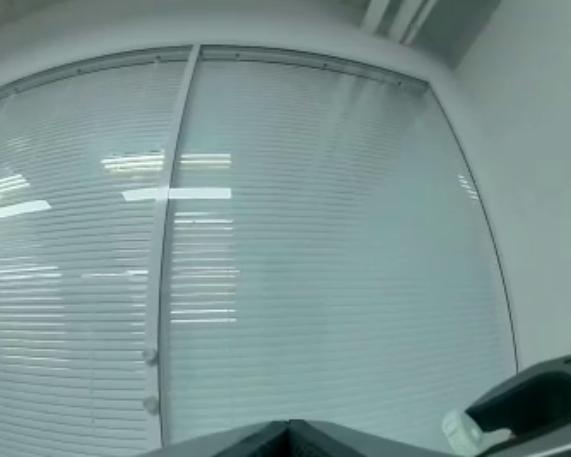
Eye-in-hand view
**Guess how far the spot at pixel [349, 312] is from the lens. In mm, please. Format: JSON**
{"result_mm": 608}

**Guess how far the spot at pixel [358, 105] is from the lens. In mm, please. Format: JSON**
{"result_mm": 1003}

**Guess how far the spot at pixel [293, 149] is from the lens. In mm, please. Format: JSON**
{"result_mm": 828}

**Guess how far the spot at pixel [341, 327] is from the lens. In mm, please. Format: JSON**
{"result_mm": 587}

